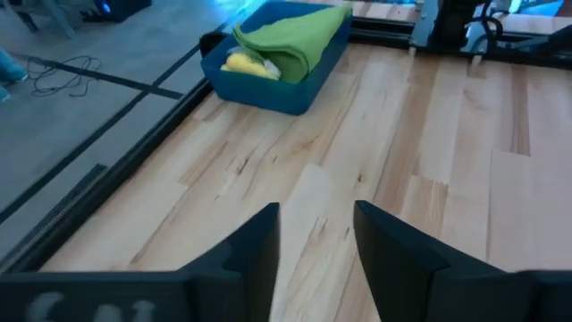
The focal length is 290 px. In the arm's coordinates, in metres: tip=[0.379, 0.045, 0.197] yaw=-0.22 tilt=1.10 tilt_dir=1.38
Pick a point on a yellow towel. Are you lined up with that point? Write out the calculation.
Yellow towel: pixel (242, 63)
Spot straight below the gripper: below the picture
Offset right in the picture ≈ -0.085 m
Offset up in the picture ≈ 0.336 m
Picture right, in the arm's axes = (cos(yaw), sin(yaw)) = (cos(-0.22), sin(-0.22)) = (0.976, -0.218)
Picture up, in the arm's axes = (-sin(yaw), cos(yaw)) = (0.218, 0.976)
Move = offset right × picture right + offset up × picture up = -0.085 × (0.976, -0.218) + 0.336 × (0.218, 0.976) = (-0.010, 0.346) m
Goal = tip + move = (0.379, 0.045) + (-0.010, 0.346) = (0.369, 0.391) m
Length of the move = √((-0.010)² + 0.346²) = 0.346 m
Lined up (within 0.02 m)? 0.346 ≥ 0.02, so no
